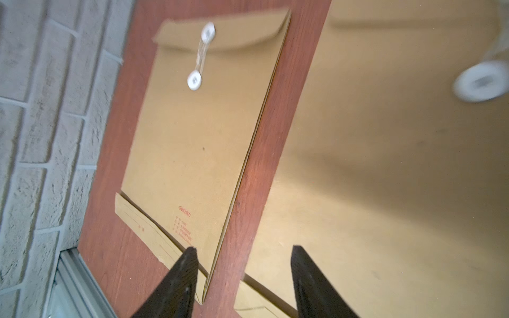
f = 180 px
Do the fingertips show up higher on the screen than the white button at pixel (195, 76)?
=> No.
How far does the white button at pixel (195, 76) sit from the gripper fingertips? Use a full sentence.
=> The white button at pixel (195, 76) sits 0.238 m from the gripper's fingertips.
